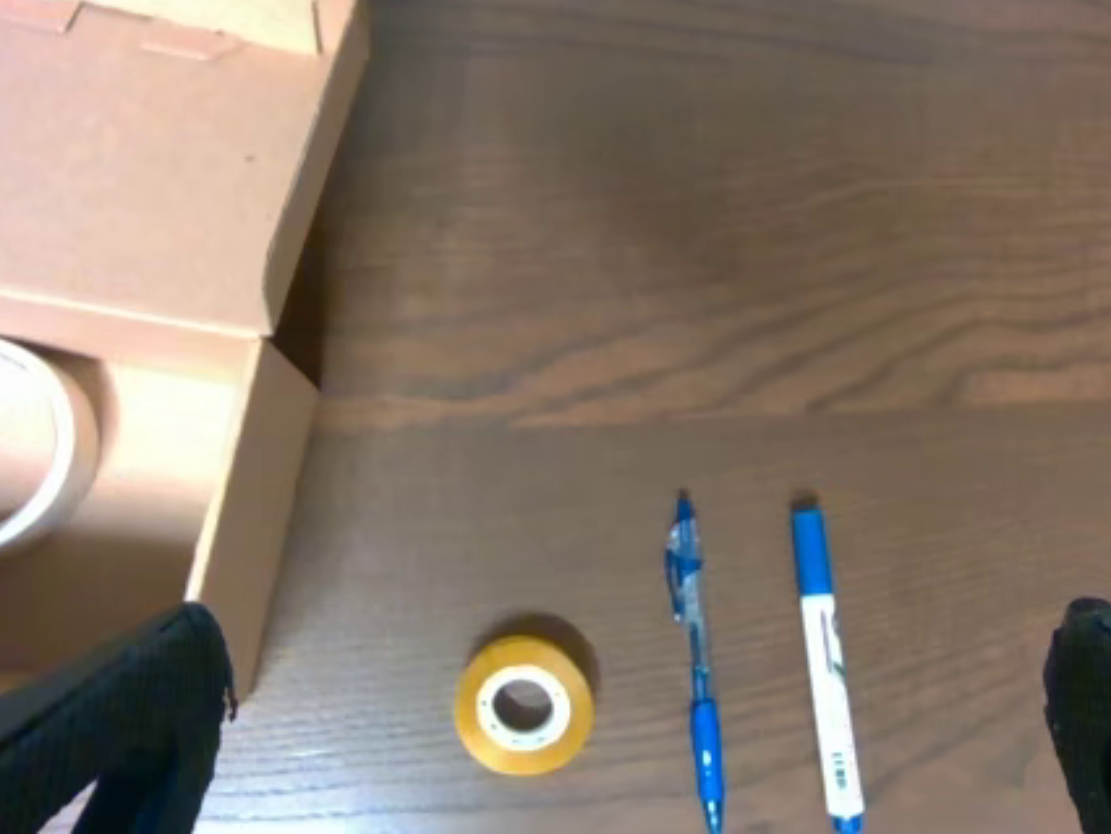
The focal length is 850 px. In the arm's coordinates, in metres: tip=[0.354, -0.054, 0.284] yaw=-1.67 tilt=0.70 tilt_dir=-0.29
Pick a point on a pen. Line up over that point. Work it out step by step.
Pen: at (680, 537)
Where the gripper would land: (529, 604)
Gap right in the image ≈ 0.068 m
Gap up in the image ≈ 0.030 m
Image right, in the arm's axes = (cos(yaw), sin(yaw)) = (cos(-1.67), sin(-1.67)) = (-0.099, -0.995)
Image up, in the arm's axes = (-sin(yaw), cos(yaw)) = (0.995, -0.099)
Move = gap right × image right + gap up × image up = 0.068 × (-0.099, -0.995) + 0.030 × (0.995, -0.099) = (0.023, -0.071) m
Target = tip + move = (0.354, -0.054) + (0.023, -0.071) = (0.377, -0.125) m
Distance to move = √(0.023² + (-0.071)²) = 0.075 m
Lined up before the move (within 0.02 m)? 0.075 ≥ 0.02, so no
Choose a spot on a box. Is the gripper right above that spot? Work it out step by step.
Box: at (82, 71)
Where the gripper would land: (529, 604)
Gap right in the image ≈ -0.179 m
Gap up in the image ≈ 0.195 m
Image right, in the arm's axes = (cos(yaw), sin(yaw)) = (cos(-1.67), sin(-1.67)) = (-0.099, -0.995)
Image up, in the arm's axes = (-sin(yaw), cos(yaw)) = (0.995, -0.099)
Move = gap right × image right + gap up × image up = -0.179 × (-0.099, -0.995) + 0.195 × (0.995, -0.099) = (0.212, 0.159) m
Target = tip + move = (0.354, -0.054) + (0.212, 0.159) = (0.566, 0.105) m
Distance to move = √(0.212² + 0.159²) = 0.265 m
Lined up (within 0.02 m)? 0.265 ≥ 0.02, so no
